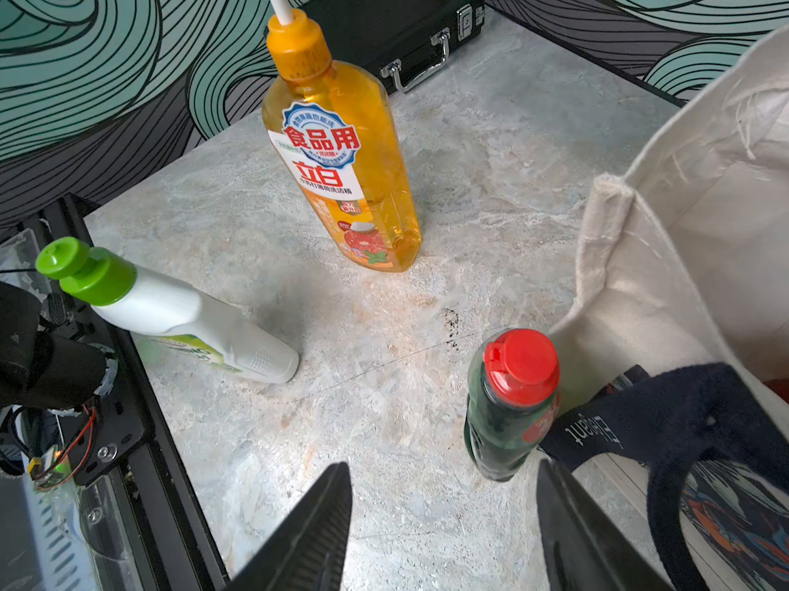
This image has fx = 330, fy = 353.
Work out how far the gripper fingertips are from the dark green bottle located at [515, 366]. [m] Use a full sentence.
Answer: Right now, the dark green bottle located at [515, 366] is 0.054 meters from the gripper tips.
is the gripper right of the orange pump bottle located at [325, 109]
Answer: Yes.
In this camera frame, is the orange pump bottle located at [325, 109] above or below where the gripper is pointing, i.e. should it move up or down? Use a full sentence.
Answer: To face the orange pump bottle located at [325, 109] head-on, the arm should shift in its camera frame up.
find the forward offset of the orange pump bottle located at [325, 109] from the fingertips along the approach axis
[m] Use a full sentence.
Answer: For the fingertips to be even with the orange pump bottle located at [325, 109], the arm must advance 0.173 meters.
